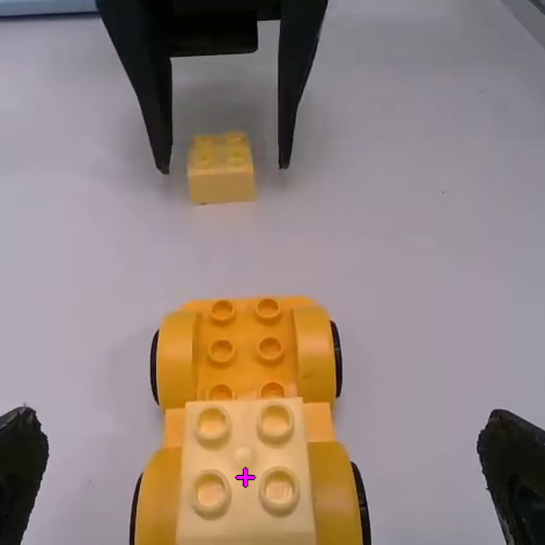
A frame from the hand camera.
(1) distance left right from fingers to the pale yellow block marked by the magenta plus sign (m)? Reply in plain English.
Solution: The left/right gap between the gripper fingers and the pale yellow block marked by the magenta plus sign measures 0.003 m left.
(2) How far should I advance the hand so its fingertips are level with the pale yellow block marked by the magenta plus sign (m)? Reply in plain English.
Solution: In the pointing direction, the distance still to close between the jaws and the pale yellow block marked by the magenta plus sign is 0.006 m.
